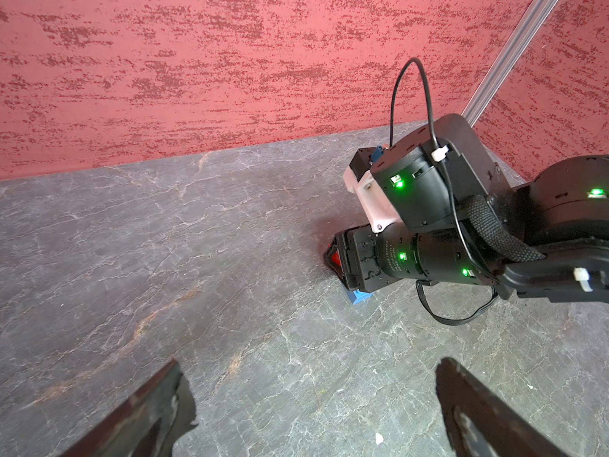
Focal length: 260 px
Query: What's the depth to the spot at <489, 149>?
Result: Depth: 707 mm.
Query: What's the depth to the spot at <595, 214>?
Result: Depth: 140 mm.
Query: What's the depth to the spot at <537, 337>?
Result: Depth: 363 mm.
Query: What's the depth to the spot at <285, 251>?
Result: Depth: 379 mm.
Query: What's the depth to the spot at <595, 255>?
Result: Depth: 132 mm.
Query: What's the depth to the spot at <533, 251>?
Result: Depth: 152 mm.
